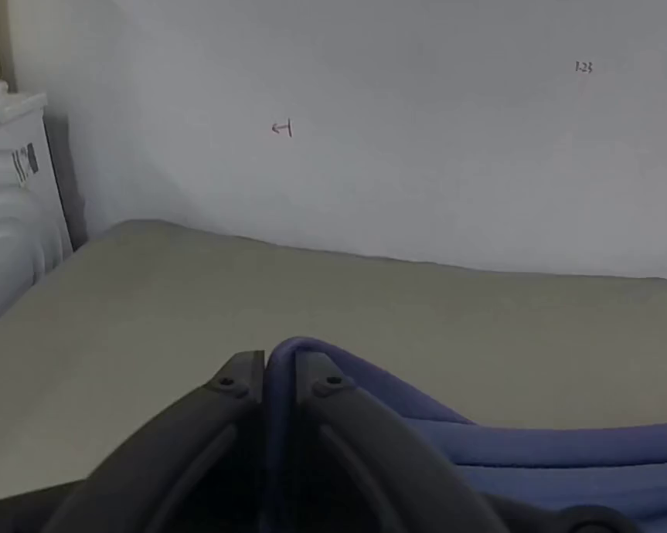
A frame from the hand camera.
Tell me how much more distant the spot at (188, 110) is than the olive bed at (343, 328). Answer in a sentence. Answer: The gap is 13.7 cm.
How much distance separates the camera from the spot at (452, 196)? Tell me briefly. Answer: Somewhere near 95.6 cm.
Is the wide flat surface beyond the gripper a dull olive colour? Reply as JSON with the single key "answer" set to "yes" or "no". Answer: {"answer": "yes"}
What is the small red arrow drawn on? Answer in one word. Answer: Wall
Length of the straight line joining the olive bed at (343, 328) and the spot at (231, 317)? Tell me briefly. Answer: About 20.5 cm, straight-line.
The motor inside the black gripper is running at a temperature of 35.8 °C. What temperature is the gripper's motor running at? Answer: 35.8 °C
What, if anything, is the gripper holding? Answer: The gripper is holding a fold of blue-purple fabric between its fingers.
